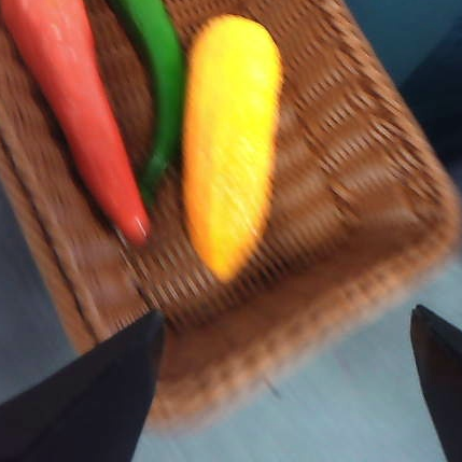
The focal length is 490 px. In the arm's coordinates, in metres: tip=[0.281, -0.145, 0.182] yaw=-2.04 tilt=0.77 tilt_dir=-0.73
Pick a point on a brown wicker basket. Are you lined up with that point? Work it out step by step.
Brown wicker basket: at (367, 193)
Where the gripper would land if it went straight down: (238, 355)
Error right in the picture ≈ 0.078 m
Error up in the picture ≈ 0.096 m
Picture right, in the arm's axes = (cos(yaw), sin(yaw)) = (cos(-2.04), sin(-2.04)) = (-0.452, -0.892)
Picture up, in the arm's axes = (-sin(yaw), cos(yaw)) = (0.892, -0.452)
Move = error right * picture right + error up * picture up = 0.078 * (-0.452, -0.892) + 0.096 * (0.892, -0.452) = (0.050, -0.113) m
Goal = tip + move = (0.281, -0.145) + (0.050, -0.113) = (0.331, -0.258) m
Length of the move = sqrt(0.050^2 + (-0.113)^2) = 0.124 m
Lined up (within 0.02 m)? 0.124 >= 0.02, so no
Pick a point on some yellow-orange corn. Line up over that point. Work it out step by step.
Yellow-orange corn: at (229, 143)
Where the gripper would land if it went straight down: (238, 355)
Error right in the picture ≈ -0.009 m
Error up in the picture ≈ 0.101 m
Picture right, in the arm's axes = (cos(yaw), sin(yaw)) = (cos(-2.04), sin(-2.04)) = (-0.452, -0.892)
Picture up, in the arm's axes = (-sin(yaw), cos(yaw)) = (0.892, -0.452)
Move = error right * picture right + error up * picture up = -0.009 * (-0.452, -0.892) + 0.101 * (0.892, -0.452) = (0.094, -0.038) m
Goal = tip + move = (0.281, -0.145) + (0.094, -0.038) = (0.375, -0.183) m
Length of the move = sqrt(0.094^2 + (-0.038)^2) = 0.101 m
Lined up already (within 0.02 m)? 0.101 >= 0.02, so no
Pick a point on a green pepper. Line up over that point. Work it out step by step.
Green pepper: at (142, 42)
Where the gripper would land if it went straight down: (238, 355)
Error right in the picture ≈ -0.057 m
Error up in the picture ≈ 0.168 m
Picture right, in the arm's axes = (cos(yaw), sin(yaw)) = (cos(-2.04), sin(-2.04)) = (-0.452, -0.892)
Picture up, in the arm's axes = (-sin(yaw), cos(yaw)) = (0.892, -0.452)
Move = error right * picture right + error up * picture up = -0.057 * (-0.452, -0.892) + 0.168 * (0.892, -0.452) = (0.176, -0.025) m
Goal = tip + move = (0.281, -0.145) + (0.176, -0.025) = (0.457, -0.170) m
Length of the move = sqrt(0.176^2 + (-0.025)^2) = 0.178 m
Lined up already (within 0.02 m)? 0.178 >= 0.02, so no
